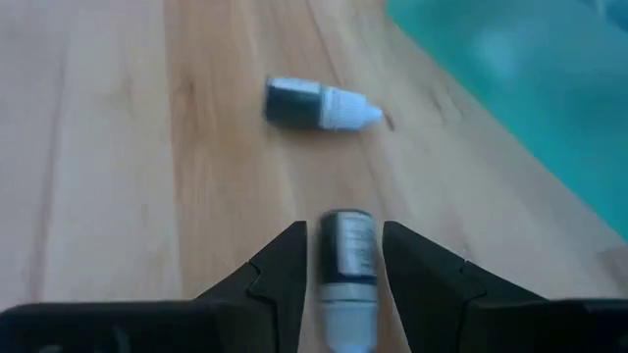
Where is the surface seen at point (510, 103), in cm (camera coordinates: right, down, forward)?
(8.6, -3.3, 13.9)

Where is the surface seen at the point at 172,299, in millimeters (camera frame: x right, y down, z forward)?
(-49, 41, 108)

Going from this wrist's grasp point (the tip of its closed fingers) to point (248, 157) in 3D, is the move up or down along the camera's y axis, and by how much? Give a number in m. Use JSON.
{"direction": "up", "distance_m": 0.027}

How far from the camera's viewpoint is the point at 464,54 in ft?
0.47

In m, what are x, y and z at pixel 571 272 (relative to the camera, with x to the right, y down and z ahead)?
(0.100, 0.037, 0.123)

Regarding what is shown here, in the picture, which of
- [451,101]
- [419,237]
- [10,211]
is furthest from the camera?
[451,101]

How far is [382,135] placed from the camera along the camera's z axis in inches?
5.73

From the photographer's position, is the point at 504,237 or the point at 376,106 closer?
the point at 504,237

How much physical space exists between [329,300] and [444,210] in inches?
2.48

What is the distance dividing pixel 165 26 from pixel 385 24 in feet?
0.39

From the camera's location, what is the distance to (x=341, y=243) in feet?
0.34

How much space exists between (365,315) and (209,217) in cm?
6.7

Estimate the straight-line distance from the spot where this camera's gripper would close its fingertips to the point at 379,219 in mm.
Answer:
24

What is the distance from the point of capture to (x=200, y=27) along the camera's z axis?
0.17 meters

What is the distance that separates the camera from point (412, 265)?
7.9cm

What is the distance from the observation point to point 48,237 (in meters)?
0.11

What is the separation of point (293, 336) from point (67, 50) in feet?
0.56

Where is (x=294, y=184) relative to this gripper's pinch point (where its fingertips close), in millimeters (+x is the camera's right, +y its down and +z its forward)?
(-19, -16, 22)

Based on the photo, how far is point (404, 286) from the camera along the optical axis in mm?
85

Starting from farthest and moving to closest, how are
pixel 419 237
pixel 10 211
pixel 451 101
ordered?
pixel 451 101
pixel 10 211
pixel 419 237

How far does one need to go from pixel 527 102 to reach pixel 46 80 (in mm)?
213

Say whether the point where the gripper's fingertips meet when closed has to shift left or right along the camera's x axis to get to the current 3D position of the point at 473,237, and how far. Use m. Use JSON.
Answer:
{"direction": "right", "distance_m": 0.053}

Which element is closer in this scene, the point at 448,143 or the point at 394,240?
the point at 394,240

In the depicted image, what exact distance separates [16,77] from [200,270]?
0.13 metres

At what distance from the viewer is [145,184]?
0.413ft

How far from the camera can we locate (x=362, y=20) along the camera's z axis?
181mm
